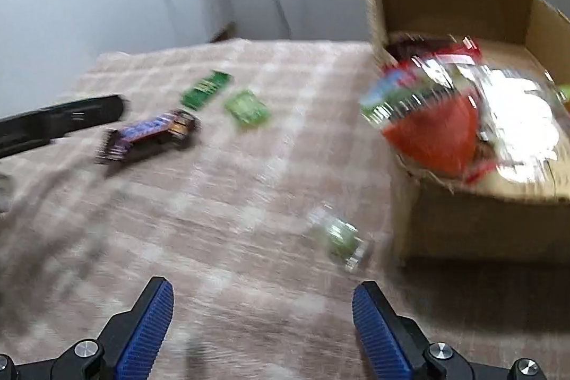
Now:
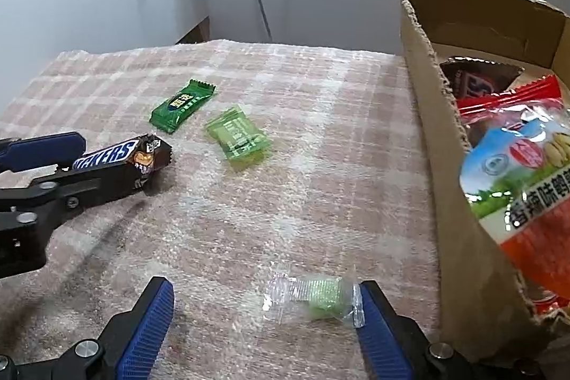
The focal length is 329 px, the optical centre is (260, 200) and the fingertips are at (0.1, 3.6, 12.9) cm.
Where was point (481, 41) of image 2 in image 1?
[456, 26]
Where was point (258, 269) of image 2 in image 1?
[255, 193]
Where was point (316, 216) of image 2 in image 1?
[300, 157]
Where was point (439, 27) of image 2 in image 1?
[416, 18]
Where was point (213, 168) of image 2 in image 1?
[228, 131]
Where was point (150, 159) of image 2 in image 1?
[181, 128]
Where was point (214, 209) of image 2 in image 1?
[227, 157]
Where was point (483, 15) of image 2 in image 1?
[454, 5]
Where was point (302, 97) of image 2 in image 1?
[299, 80]
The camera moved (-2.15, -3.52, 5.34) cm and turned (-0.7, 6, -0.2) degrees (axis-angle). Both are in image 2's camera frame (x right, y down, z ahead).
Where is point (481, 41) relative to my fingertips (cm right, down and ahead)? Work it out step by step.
In image 1: (456, 26)
Lens distortion: too large to triangulate
Estimated depth ~ 20.4 cm
Right of the camera ~ 18.5 cm
Down from the camera ~ -13.4 cm
From the fingertips = (right, down, depth) - fingertips = (18.5, -13.4, 20.4) - (0.1, 3.6, 12.9) = (18.4, -17.0, 7.5) cm
Between the fingers? no
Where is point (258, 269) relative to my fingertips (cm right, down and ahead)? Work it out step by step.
In image 1: (255, 193)
Lens distortion: small
Corrected for the turn = (255, 193) rotated by (0.7, -6, 0.2) degrees = (220, 189)
Parallax in y = 189 - 269 = -80 px
Pixels from centre = 189 - 200 = -11 px
Depth = (focal length * move down - pixels from centre * move ahead) / parallax = (329 * (-3.52) - (-11) * 5.34) / (-80) = (-1158.08 - (-58.74)) / (-80) = -1099.34 / (-80) = 13.7 cm
Right of the camera = (x - centre x) * depth / focal length = (258 - 260) * 13.7 / 329 = -0.1 cm
Down from the camera = (y - centre y) * depth / focal length = (269 - 200) * 13.7 / 329 = 2.9 cm
From the fingertips = (right, down, depth) - fingertips = (-0.1, 2.9, 13.7) - (0.1, 3.6, 12.9) = (-0.2, -0.7, 0.8) cm
Between the fingers? maybe
